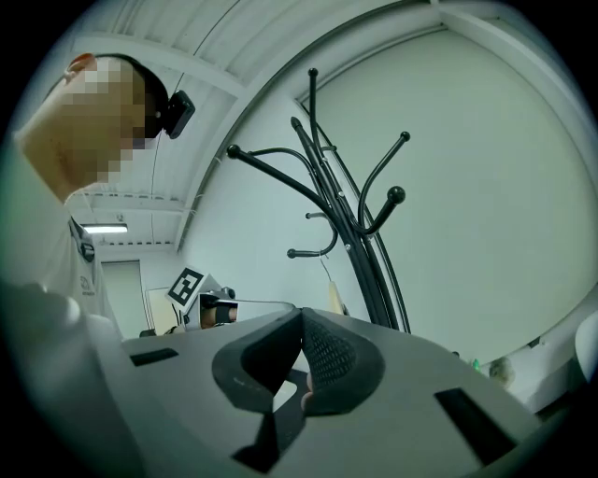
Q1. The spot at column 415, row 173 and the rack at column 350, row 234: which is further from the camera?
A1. spot at column 415, row 173

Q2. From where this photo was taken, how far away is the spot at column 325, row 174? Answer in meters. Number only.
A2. 0.286

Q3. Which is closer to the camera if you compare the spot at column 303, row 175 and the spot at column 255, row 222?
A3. spot at column 303, row 175

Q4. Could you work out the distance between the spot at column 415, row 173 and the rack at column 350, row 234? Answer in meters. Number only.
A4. 0.547

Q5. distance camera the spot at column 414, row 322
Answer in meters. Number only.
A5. 0.455

